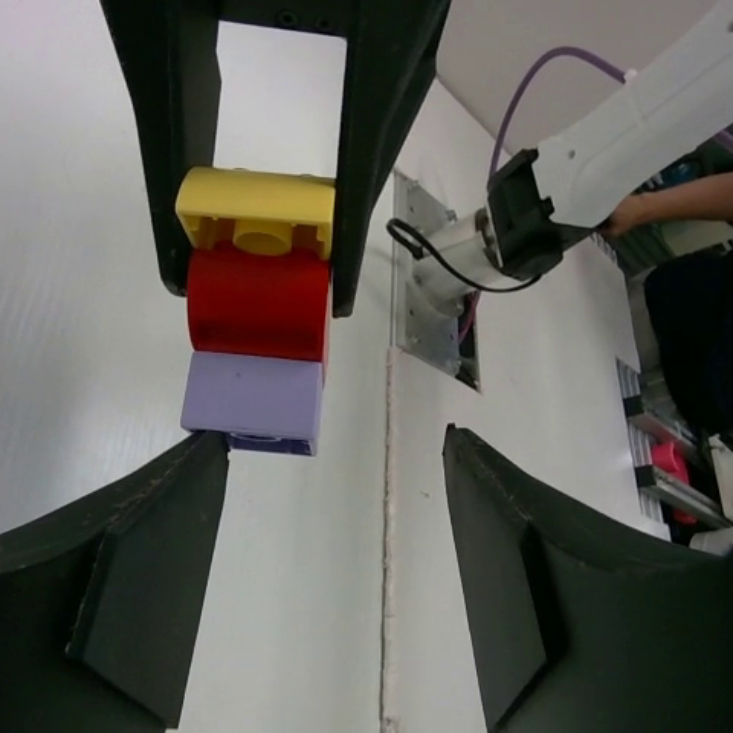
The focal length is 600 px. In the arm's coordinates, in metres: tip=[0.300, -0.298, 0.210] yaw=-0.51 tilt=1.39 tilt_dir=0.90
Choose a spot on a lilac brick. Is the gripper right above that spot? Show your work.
Lilac brick: pixel (263, 400)
Going straight down, the gripper lands at: (318, 446)
Offset right in the picture ≈ -0.019 m
Offset up in the picture ≈ 0.007 m
Picture right, in the arm's axes = (cos(yaw), sin(yaw)) = (cos(-0.51), sin(-0.51)) = (0.873, -0.488)
Picture up, in the arm's axes = (-sin(yaw), cos(yaw)) = (0.488, 0.873)
Move = offset right * picture right + offset up * picture up = -0.019 * (0.873, -0.488) + 0.007 * (0.488, 0.873) = (-0.013, 0.015) m
Goal = tip + move = (0.300, -0.298) + (-0.013, 0.015) = (0.287, -0.283) m
Length of the move = sqrt((-0.013)^2 + 0.015^2) = 0.01985 m
Lined up (within 0.02 m)? 0.01985 < 0.02, so yes
